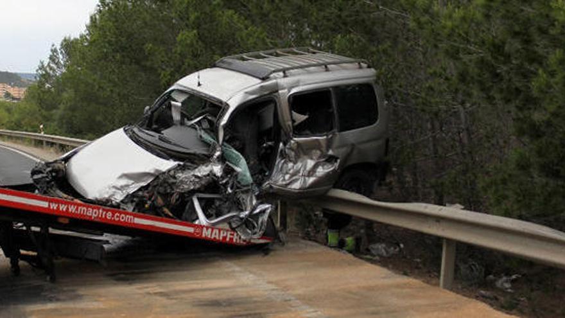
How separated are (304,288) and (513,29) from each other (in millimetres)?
2925

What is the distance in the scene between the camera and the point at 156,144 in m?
7.36

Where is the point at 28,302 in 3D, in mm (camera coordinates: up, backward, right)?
(-1125, -5270, -1996)

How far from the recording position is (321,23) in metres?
10.3

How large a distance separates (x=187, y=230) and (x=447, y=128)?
5.01 meters

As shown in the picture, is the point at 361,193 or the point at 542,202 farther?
the point at 361,193

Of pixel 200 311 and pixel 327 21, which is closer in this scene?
pixel 200 311

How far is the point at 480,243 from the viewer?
219 inches

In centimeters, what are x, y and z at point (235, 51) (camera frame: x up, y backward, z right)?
(212, -1327, -93)

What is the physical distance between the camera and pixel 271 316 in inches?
194

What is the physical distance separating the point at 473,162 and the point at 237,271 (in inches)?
165

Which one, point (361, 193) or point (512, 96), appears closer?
point (512, 96)

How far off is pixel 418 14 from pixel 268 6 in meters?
4.18

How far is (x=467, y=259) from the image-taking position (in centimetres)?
884

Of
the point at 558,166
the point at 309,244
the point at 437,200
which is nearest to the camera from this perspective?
the point at 558,166

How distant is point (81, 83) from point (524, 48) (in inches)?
1269

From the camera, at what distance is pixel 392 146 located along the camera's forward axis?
10234mm

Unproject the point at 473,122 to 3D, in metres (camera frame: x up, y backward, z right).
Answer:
(0.51, -9.38, 2.67)

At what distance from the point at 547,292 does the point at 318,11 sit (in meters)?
5.05

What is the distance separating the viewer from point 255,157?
8.47m

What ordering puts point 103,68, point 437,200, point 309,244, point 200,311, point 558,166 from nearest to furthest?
point 200,311 < point 558,166 < point 309,244 < point 437,200 < point 103,68

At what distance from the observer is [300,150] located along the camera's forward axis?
8.41m

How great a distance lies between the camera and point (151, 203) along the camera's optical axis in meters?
6.69
